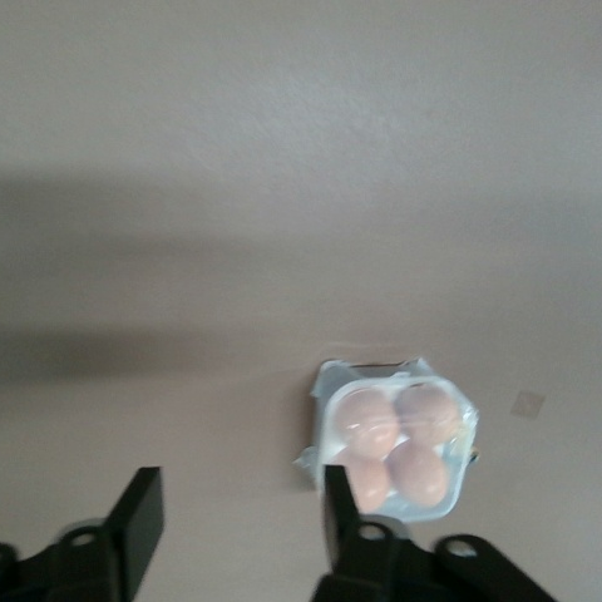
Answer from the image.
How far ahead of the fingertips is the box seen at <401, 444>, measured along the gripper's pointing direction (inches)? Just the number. 7.3
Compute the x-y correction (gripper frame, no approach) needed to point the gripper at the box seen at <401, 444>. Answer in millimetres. 103 to the right / 55 down
